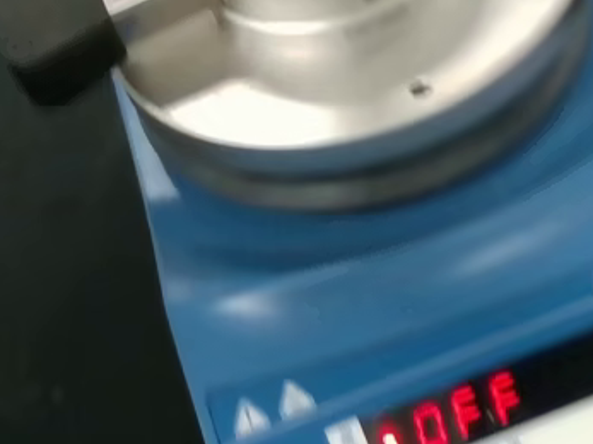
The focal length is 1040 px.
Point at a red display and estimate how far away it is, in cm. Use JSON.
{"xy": [428, 427], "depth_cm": 26.7}
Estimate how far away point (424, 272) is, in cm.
28.3
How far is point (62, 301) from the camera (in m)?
0.372
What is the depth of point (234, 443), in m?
0.275
